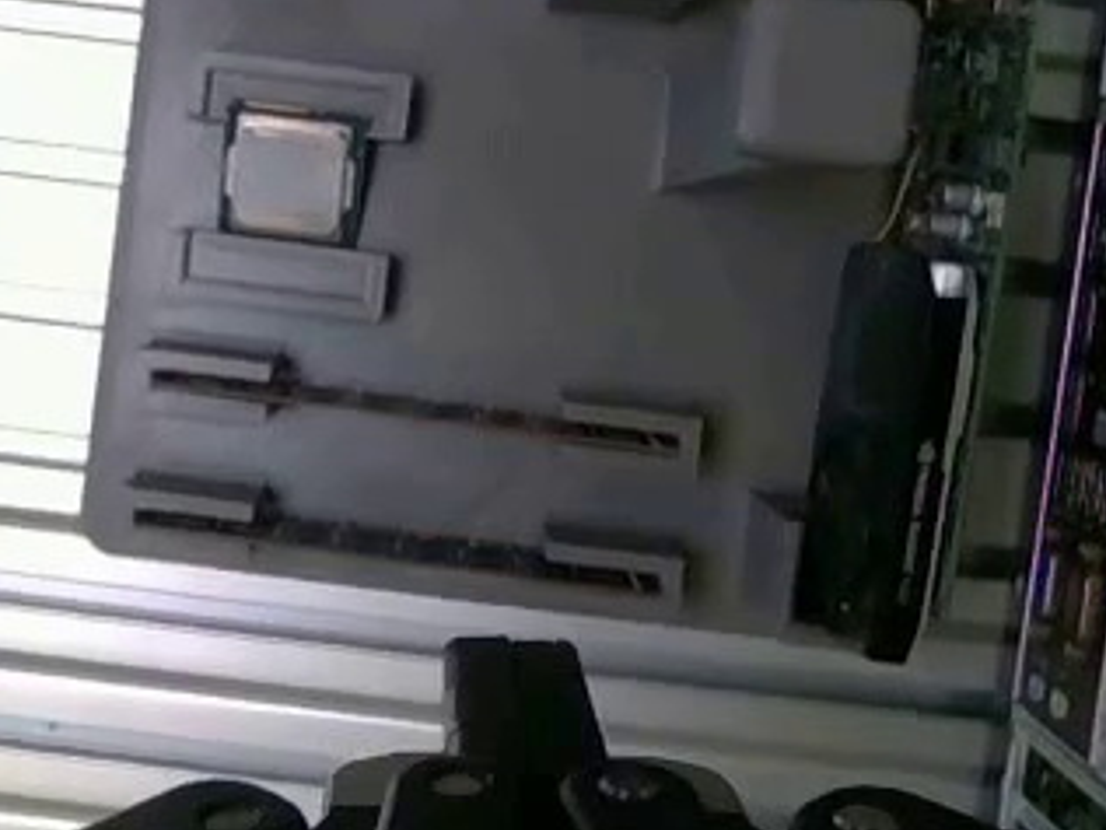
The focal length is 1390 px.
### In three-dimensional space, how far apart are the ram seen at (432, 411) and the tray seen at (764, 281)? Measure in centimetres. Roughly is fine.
About 10 cm apart.

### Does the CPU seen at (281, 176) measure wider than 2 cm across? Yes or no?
Yes.

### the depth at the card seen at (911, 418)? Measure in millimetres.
It's 298 mm away.

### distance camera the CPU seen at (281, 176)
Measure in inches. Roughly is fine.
I'd estimate 14 in.

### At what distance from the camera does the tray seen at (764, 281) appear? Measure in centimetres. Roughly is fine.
About 37 cm.

